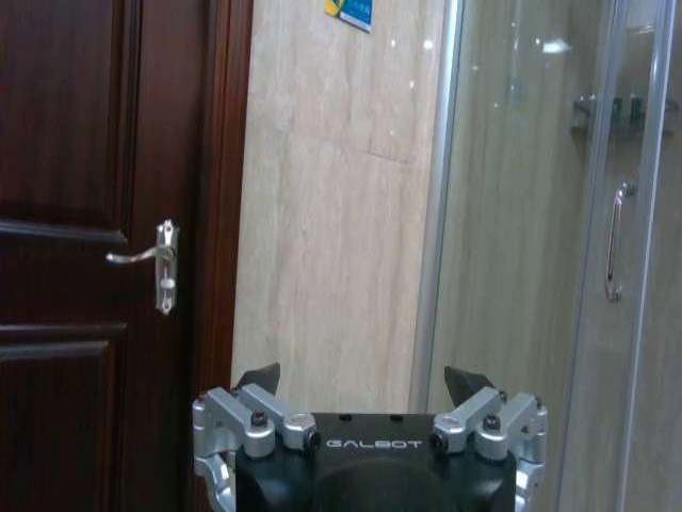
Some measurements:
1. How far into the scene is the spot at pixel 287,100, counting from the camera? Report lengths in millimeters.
727 millimeters
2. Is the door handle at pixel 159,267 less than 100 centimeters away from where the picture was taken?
yes
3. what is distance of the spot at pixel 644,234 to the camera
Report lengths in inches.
22.1 inches
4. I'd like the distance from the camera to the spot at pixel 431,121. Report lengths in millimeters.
912 millimeters
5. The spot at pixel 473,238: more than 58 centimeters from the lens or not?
yes
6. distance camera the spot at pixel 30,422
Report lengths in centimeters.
64.1 centimeters
